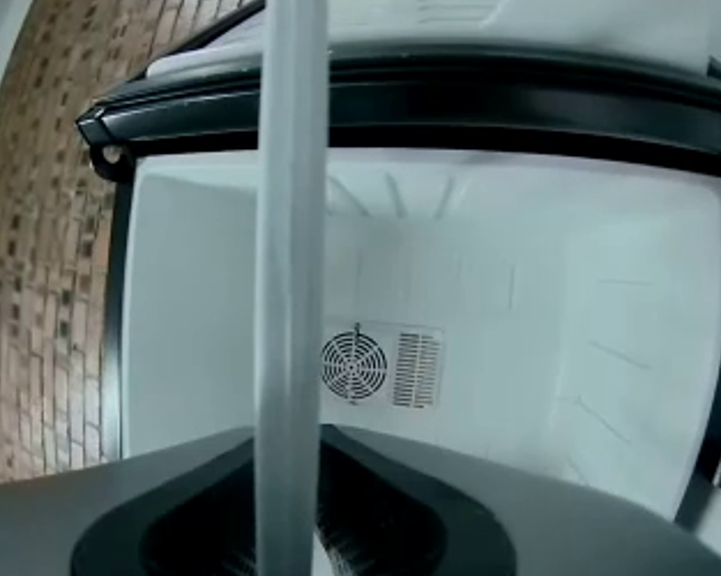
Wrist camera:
Prompt: Work out which of the spot at pixel (162, 383) and the spot at pixel (378, 266) is closer to the camera.
Response: the spot at pixel (162, 383)

Prompt: What's the additional depth of the spot at pixel (547, 252) compared with the spot at pixel (549, 120)?
Response: about 8.9 inches

Prompt: I want to know how far the spot at pixel (24, 88) is from the camera.
Response: about 28.1 inches

